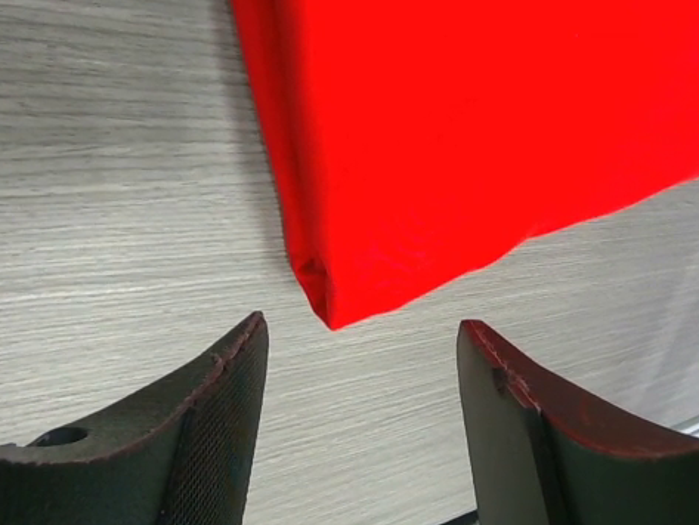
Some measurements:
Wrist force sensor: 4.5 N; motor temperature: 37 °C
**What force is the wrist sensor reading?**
The wrist force sensor reads 4.5 N.

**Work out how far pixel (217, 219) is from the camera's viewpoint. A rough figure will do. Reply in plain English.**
That's 20 cm.

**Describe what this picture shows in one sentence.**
A piece of bright red folded fabric lies on a grey wood-grain surface, with the two dark fingers of a gripper open near its corner.

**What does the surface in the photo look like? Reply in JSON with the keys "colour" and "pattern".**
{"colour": "light grey", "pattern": "wood grain"}

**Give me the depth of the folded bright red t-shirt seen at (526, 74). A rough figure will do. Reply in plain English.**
Approximately 20 cm.

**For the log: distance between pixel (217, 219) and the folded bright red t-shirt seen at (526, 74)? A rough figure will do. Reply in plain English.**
The distance is about 12 cm.

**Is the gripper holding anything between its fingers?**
No, nothing is between them.

